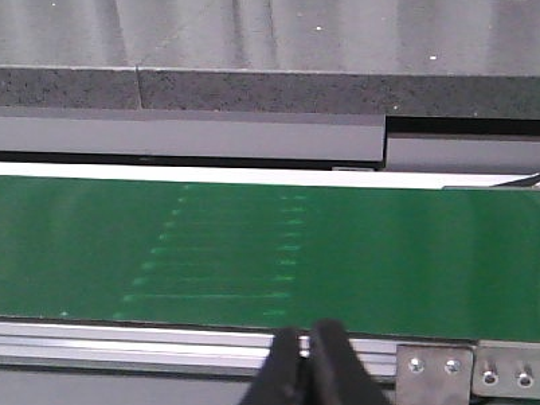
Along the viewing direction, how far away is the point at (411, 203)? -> 40.0 cm
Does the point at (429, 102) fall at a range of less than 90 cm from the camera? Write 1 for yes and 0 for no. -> 1
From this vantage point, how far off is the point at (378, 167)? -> 61.8 cm
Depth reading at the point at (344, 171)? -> 61.4 cm
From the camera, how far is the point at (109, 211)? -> 40.4 cm
